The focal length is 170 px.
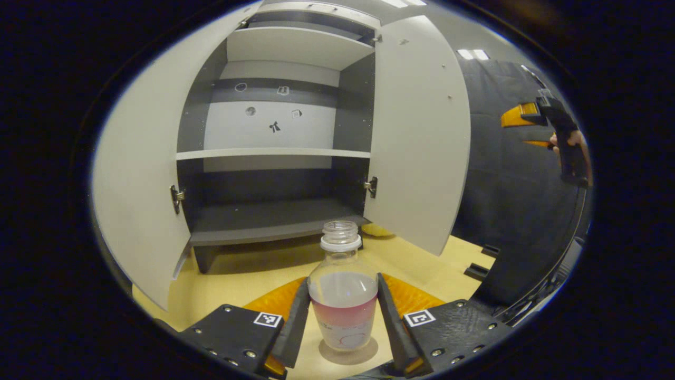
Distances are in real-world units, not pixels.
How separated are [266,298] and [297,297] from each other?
0.074 feet

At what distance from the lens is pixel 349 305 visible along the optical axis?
9.3 cm

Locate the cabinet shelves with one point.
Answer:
(271, 152)

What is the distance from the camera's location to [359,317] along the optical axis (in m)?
0.10

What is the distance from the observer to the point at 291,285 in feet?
0.36

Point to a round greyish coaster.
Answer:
[358,358]

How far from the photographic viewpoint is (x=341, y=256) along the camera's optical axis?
0.11 metres

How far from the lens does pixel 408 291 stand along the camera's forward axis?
0.307ft

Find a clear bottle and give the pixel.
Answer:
(343, 287)

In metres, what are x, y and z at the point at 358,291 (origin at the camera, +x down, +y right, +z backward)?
(0.078, 0.014, -0.098)

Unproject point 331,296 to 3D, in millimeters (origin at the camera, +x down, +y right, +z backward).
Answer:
(81, -4, -97)

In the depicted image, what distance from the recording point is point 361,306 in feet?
0.31

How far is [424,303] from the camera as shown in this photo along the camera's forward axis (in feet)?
0.24

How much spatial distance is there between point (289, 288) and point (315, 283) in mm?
22

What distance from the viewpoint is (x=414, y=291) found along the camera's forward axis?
0.300ft

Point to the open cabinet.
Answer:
(274,216)

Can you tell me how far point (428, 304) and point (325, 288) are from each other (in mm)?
72
